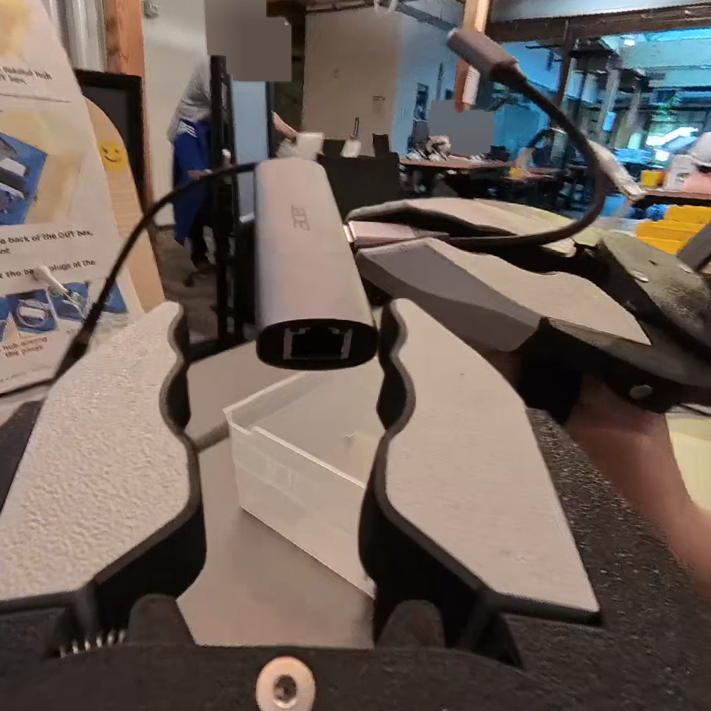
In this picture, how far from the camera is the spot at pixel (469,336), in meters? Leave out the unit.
0.159
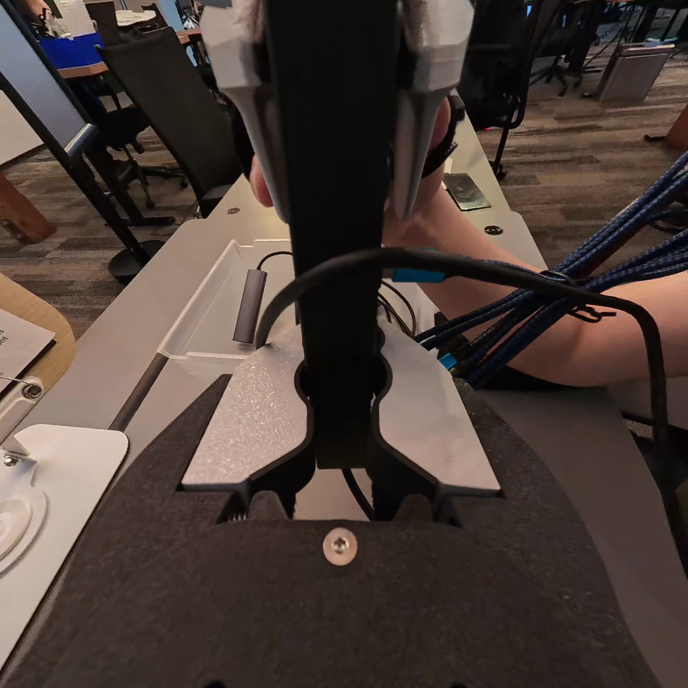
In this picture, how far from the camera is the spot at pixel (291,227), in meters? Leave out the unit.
0.068
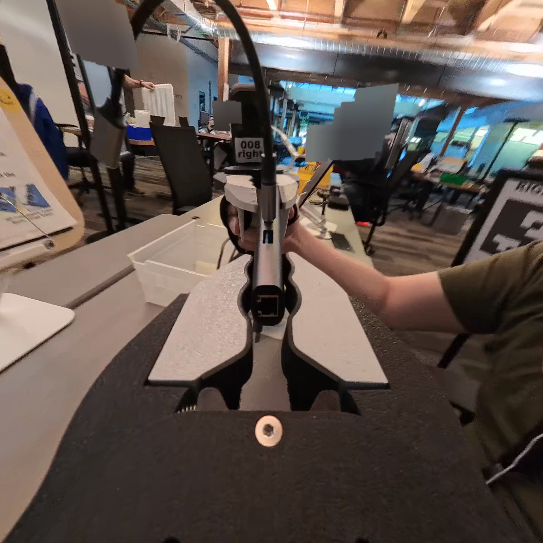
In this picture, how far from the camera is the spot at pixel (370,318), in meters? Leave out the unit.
0.084
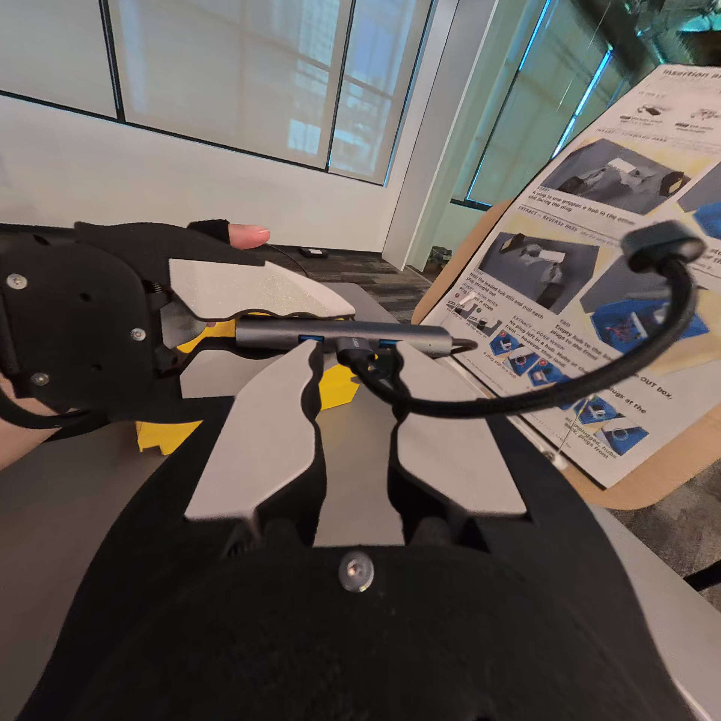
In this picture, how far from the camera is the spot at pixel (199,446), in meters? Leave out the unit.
0.078
